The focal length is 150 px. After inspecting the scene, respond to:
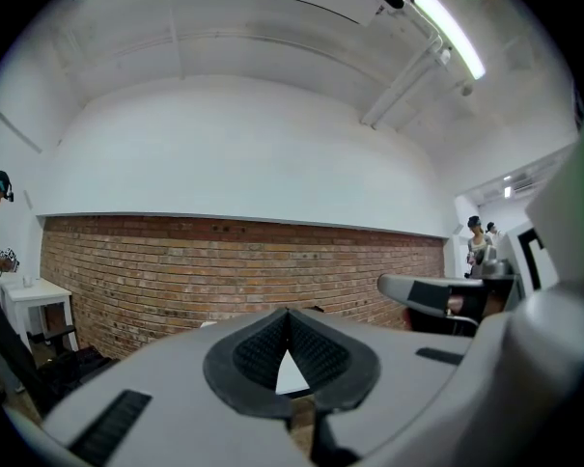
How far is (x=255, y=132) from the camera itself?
99.8 cm

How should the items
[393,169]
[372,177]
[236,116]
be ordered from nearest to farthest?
1. [236,116]
2. [372,177]
3. [393,169]

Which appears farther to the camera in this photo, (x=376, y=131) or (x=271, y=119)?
(x=376, y=131)

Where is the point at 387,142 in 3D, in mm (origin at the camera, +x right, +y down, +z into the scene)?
(1296, -1235, 1594)

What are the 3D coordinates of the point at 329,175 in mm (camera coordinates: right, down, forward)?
(305, -473, 1117)

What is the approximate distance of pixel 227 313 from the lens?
0.840 metres

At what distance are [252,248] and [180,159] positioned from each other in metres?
0.814

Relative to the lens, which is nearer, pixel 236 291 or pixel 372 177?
pixel 236 291

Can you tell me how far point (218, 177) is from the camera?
2.790 feet

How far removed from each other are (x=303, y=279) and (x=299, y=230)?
370 millimetres

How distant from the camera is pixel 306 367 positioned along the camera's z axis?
0.253ft

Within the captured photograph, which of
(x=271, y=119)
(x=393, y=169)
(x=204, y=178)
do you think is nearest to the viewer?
(x=204, y=178)

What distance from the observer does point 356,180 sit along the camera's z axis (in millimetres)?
1205

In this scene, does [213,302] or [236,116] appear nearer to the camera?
[213,302]

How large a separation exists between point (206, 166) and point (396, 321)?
7.338ft

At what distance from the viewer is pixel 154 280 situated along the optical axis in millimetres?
731

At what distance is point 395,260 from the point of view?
137.4 centimetres

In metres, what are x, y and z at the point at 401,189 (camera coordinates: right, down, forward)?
(1.258, -0.509, 1.432)

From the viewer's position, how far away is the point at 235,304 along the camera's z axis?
0.867 m

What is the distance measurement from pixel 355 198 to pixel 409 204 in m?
0.892

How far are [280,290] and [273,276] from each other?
11.4 cm

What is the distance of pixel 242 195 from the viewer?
876 mm

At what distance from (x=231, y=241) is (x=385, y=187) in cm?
152.9
